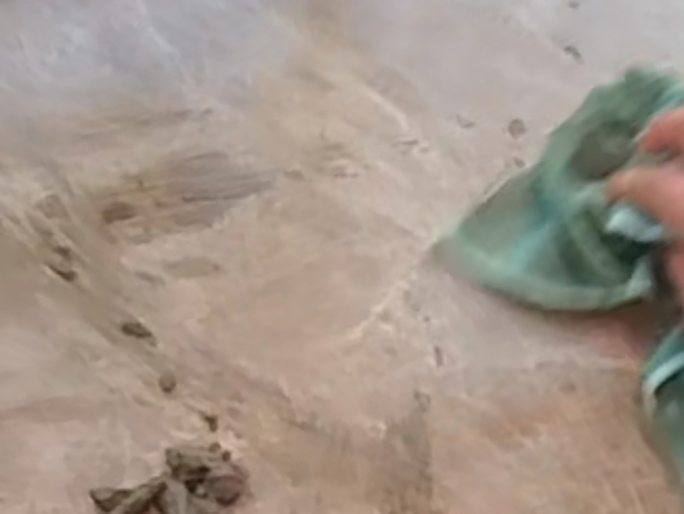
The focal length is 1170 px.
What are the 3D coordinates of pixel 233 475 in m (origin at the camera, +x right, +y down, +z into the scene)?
(-0.039, 0.080, 0.424)

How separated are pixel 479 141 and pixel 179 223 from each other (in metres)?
0.136

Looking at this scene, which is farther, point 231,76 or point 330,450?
point 231,76

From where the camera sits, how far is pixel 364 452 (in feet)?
1.427

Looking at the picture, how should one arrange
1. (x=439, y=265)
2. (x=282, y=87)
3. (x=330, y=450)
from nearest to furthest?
1. (x=330, y=450)
2. (x=439, y=265)
3. (x=282, y=87)

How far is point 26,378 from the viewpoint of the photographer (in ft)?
1.464

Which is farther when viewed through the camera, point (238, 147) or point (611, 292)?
point (238, 147)

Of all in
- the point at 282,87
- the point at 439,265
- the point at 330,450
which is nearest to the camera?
the point at 330,450

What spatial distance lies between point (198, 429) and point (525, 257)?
5.83 inches

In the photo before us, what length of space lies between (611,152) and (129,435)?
232mm

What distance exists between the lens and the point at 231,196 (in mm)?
496

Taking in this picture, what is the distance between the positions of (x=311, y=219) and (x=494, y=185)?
3.05 inches

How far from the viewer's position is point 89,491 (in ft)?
1.374

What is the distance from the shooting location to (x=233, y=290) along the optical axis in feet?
1.546

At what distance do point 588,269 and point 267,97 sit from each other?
0.531ft

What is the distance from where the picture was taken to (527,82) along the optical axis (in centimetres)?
53.6

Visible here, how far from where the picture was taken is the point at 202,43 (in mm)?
543

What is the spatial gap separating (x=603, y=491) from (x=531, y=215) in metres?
0.118

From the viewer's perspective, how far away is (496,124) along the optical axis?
522 mm

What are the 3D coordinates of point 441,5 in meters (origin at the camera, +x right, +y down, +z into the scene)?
(0.047, -0.118, 0.560)

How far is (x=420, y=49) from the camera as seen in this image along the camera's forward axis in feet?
1.786

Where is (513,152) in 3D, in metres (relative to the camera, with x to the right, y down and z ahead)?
(0.075, -0.046, 0.515)
